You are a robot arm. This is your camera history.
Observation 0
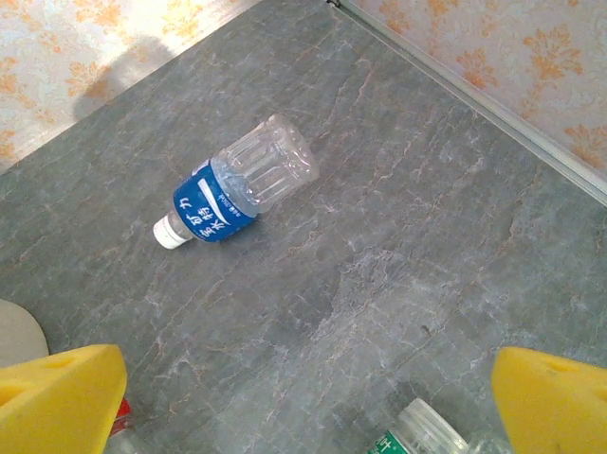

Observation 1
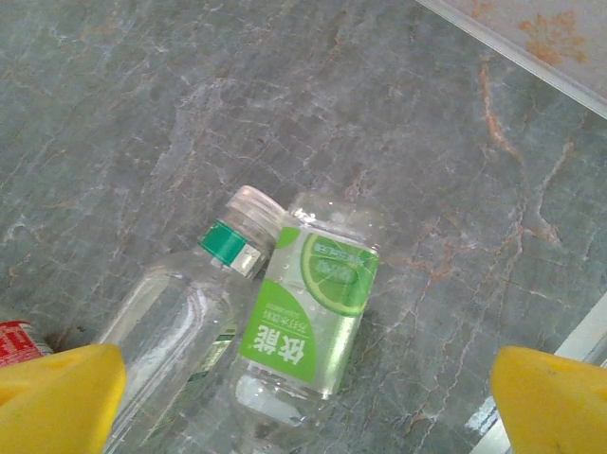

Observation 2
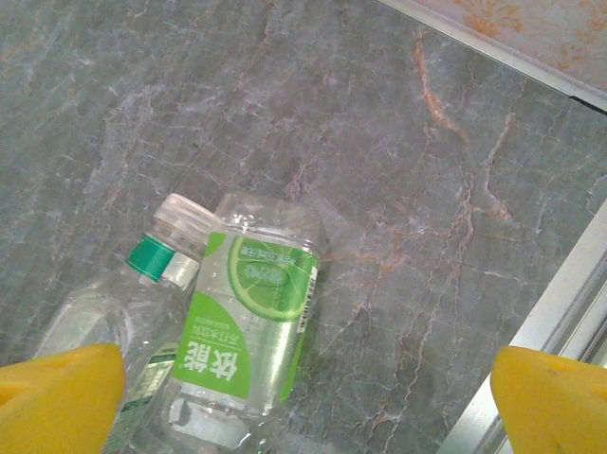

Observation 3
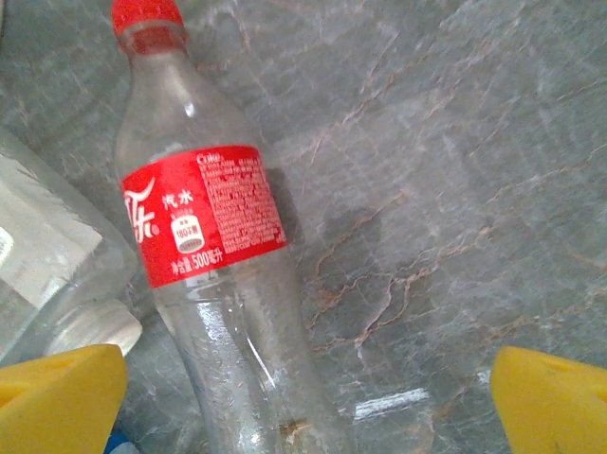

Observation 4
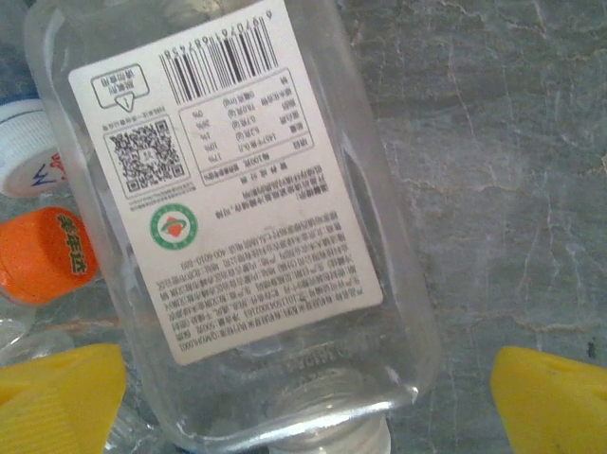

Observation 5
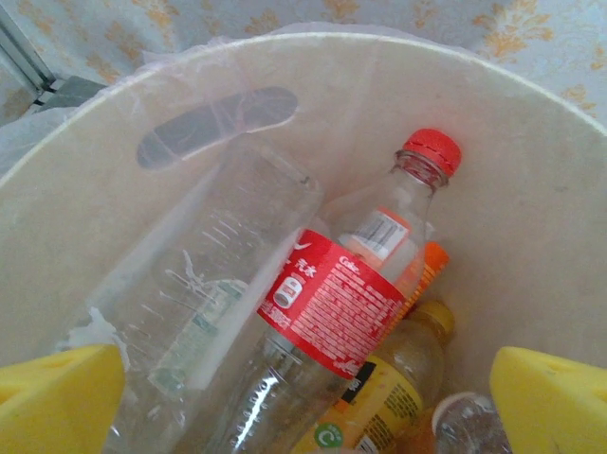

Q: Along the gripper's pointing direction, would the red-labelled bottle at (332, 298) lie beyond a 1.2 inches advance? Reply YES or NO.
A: YES
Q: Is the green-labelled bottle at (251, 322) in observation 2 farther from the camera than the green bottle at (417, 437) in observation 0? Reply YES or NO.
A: NO
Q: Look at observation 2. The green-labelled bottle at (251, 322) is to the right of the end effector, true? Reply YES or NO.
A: NO
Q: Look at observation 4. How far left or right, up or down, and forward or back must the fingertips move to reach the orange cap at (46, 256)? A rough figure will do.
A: left 3 inches / up 0 inches / forward 1 inch
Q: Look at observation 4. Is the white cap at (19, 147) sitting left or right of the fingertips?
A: left
